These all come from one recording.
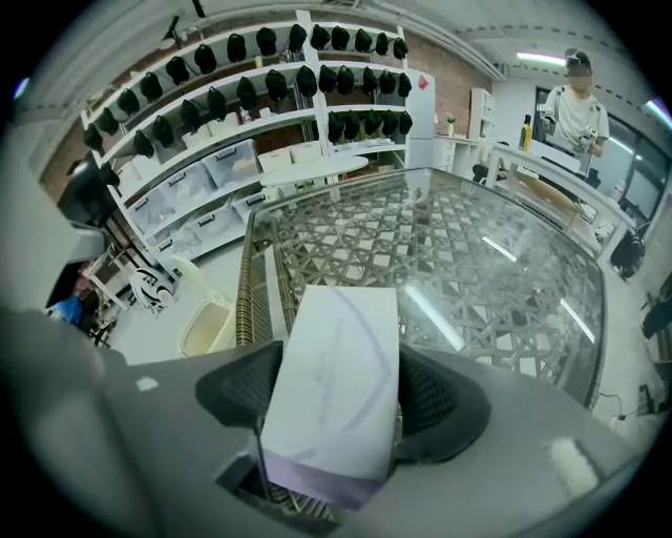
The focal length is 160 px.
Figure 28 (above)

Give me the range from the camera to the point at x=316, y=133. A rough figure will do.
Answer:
Approx. 1.53 metres.
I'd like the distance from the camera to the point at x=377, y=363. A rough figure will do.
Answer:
Approx. 0.07 metres.
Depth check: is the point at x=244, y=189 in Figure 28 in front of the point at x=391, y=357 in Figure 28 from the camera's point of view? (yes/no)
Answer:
No.
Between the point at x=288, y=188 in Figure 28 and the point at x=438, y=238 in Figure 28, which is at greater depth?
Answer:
The point at x=288, y=188 in Figure 28.
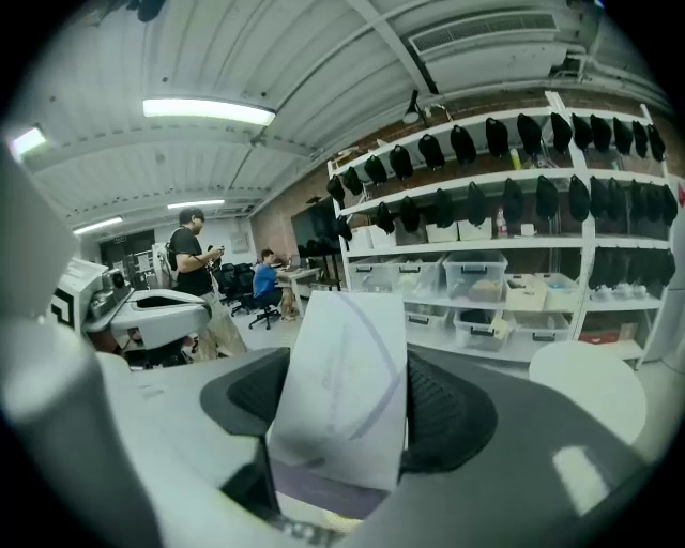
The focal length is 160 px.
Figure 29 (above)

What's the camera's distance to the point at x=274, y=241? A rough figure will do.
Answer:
Approx. 4.16 metres.
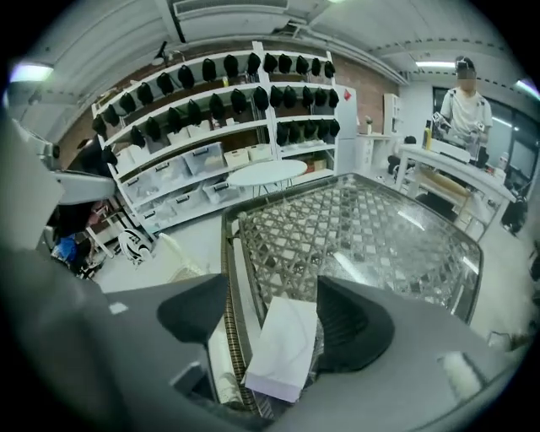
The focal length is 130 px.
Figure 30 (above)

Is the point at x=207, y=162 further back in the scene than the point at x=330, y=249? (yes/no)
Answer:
Yes.
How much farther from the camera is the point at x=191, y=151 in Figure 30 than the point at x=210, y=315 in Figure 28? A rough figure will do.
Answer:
0.61 metres.
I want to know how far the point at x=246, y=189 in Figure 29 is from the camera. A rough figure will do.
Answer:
Approx. 3.51 metres.
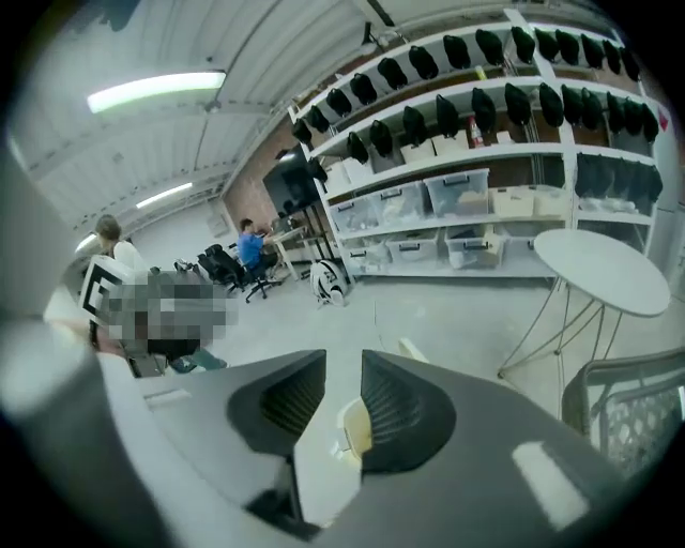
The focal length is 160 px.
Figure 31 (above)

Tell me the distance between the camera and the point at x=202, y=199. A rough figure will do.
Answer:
Approx. 3.69 metres.
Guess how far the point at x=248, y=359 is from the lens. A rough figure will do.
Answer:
Approx. 1.30 metres.
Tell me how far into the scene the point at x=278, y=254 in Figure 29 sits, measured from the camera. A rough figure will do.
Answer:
Approx. 4.15 metres.
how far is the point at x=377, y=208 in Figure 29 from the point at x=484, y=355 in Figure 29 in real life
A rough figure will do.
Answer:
Approx. 1.56 metres.
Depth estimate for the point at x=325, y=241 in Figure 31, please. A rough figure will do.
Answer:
Approx. 2.30 metres.
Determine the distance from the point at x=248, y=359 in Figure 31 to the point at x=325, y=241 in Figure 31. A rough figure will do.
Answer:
Approx. 1.76 metres.
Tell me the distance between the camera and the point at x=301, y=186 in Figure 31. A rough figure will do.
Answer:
Approx. 1.86 metres.
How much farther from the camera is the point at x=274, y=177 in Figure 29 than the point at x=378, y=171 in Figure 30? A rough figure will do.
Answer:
1.24 metres.
